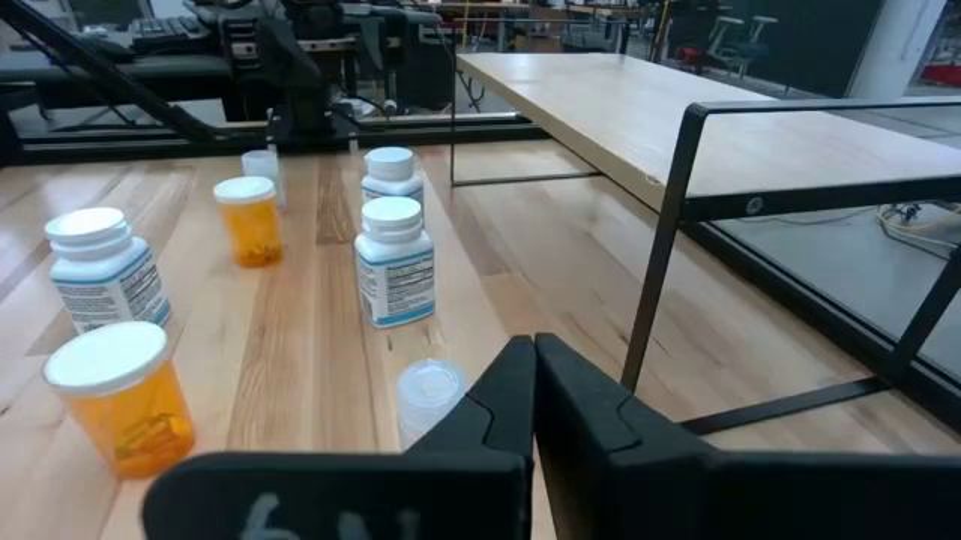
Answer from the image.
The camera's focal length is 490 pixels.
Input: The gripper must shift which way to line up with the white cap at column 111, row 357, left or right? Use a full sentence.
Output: The side of the gripper that the white cap at column 111, row 357 is on is the left.
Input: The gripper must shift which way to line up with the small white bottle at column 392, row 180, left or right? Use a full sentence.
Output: The side of the gripper that the small white bottle at column 392, row 180 is on is the left.
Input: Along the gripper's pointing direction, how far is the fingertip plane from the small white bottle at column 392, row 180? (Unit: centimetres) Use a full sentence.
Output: Depth-wise, along the approach, the small white bottle at column 392, row 180 lies in front of the fingers by 31.8 centimetres.
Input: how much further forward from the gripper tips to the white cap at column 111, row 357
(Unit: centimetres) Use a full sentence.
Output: Counting only the direction the gripper points, the white cap at column 111, row 357 is ahead of the jaw tips by 9.1 centimetres.
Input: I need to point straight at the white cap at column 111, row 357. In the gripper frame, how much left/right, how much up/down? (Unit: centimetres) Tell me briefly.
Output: Shift 17.7 centimetres to the left and 5.4 centimetres down.
